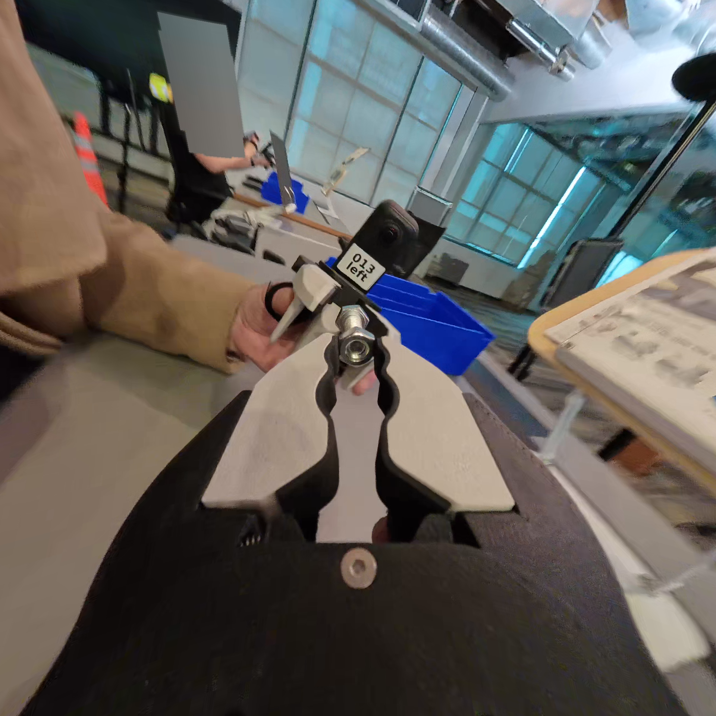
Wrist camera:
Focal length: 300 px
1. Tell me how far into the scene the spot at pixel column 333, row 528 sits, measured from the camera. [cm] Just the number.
24.4
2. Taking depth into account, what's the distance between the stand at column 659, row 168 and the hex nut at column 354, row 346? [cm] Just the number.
210.3
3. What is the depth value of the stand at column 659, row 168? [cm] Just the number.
141.2
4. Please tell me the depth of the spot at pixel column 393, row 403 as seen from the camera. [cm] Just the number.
9.3
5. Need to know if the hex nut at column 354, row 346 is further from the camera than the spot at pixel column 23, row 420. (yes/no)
no
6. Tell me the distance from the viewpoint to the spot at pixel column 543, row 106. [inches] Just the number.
137.9
